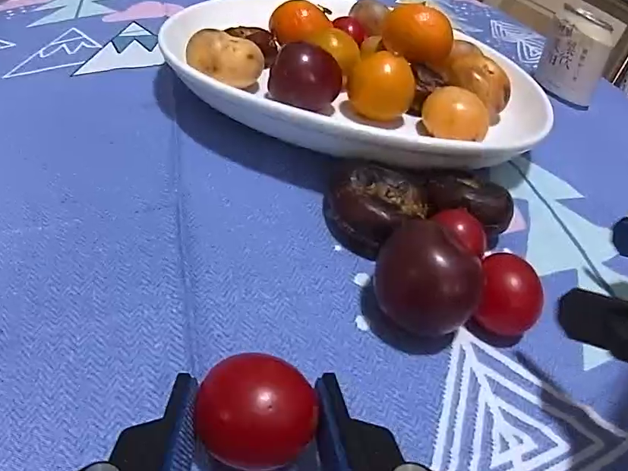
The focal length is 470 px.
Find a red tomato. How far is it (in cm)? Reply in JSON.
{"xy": [254, 405], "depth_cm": 10.3}
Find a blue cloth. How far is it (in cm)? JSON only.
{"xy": [73, 237], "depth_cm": 18.2}
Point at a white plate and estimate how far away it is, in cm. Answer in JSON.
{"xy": [525, 121], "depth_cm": 25.0}
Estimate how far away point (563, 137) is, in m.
0.294
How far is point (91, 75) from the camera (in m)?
0.288
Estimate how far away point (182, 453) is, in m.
0.097
